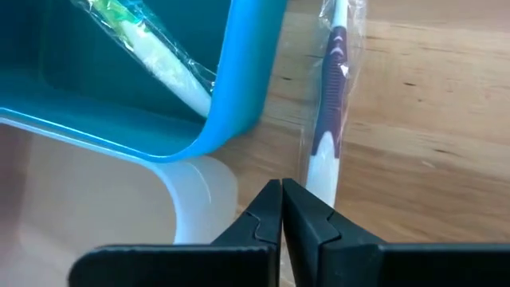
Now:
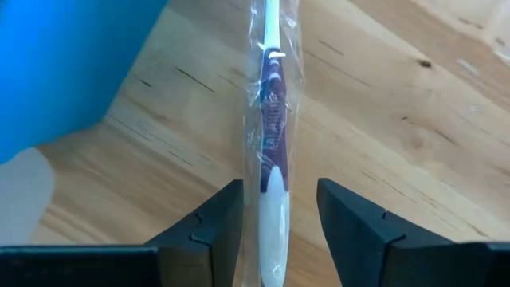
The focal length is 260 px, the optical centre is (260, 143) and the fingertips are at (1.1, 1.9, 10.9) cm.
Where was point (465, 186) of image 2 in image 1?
out of view
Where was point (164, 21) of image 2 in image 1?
[287, 22]
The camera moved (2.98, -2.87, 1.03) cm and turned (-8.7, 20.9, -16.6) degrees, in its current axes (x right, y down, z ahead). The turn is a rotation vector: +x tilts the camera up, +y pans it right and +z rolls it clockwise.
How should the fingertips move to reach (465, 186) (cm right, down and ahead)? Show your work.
In image 1: out of view, so can't triangulate
Depth ~ 12.9 cm
Right of the camera = (x - centre x) * depth / focal length = (465 - 260) * 12.9 / 260 = 10.2 cm
Down from the camera = (y - centre y) * depth / focal length = (186 - 143) * 12.9 / 260 = 2.1 cm
From the fingertips = (right, down, depth) - fingertips = (10.2, 2.1, 12.9) - (1.1, 1.9, 10.9) = (9.1, 0.2, 2.0) cm
Is that point where the fingertips would close? no
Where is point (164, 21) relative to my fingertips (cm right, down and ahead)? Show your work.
In image 1: (287, 22)
Lens distortion: small
Without the rotation = (287, 22) rotated by (8.7, -20.9, 16.6) degrees = (233, -30)
Parallax in x = 233 - 164 = 69 px
Pixels from centre = 233 - 260 = -27 px
Depth = (focal length * move right - pixels from centre * move ahead) / parallax = (260 * 2.98 - (-27) * 1.03) / 69 = (774.8 - (-27.81)) / 69 = 802.61 / 69 = 11.6 cm
Right of the camera = (x - centre x) * depth / focal length = (164 - 260) * 11.6 / 260 = -4.3 cm
Down from the camera = (y - centre y) * depth / focal length = (21 - 143) * 11.6 / 260 = -5.4 cm
From the fingertips = (right, down, depth) - fingertips = (-4.3, -5.4, 11.6) - (1.1, 1.9, 10.9) = (-5.4, -7.3, 0.7) cm
Is that point where the fingertips would close? no
